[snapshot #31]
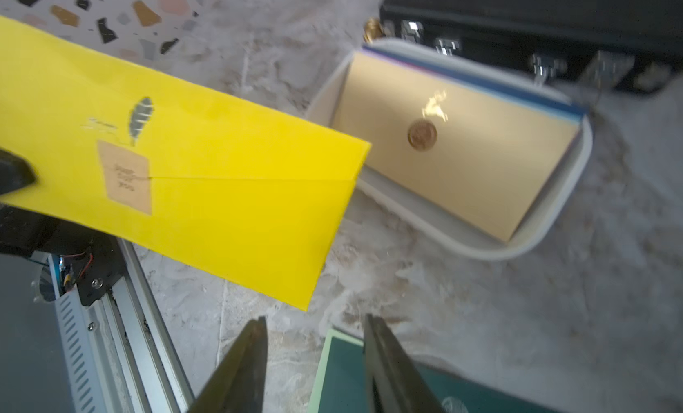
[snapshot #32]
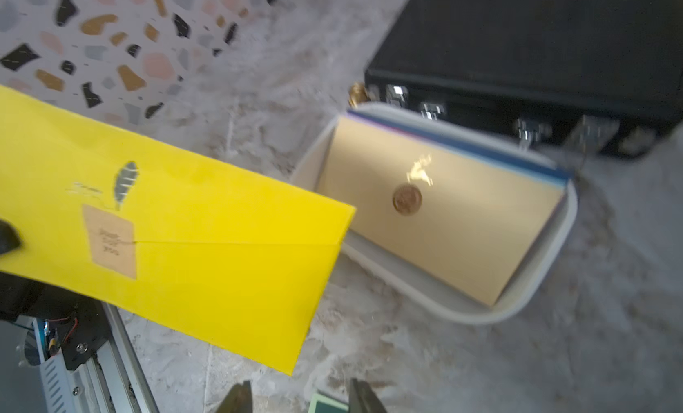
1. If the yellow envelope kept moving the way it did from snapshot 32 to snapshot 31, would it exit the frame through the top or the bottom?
the top
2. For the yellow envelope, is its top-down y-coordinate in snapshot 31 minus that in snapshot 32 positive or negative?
negative
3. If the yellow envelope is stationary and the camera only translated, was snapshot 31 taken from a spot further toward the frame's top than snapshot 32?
no
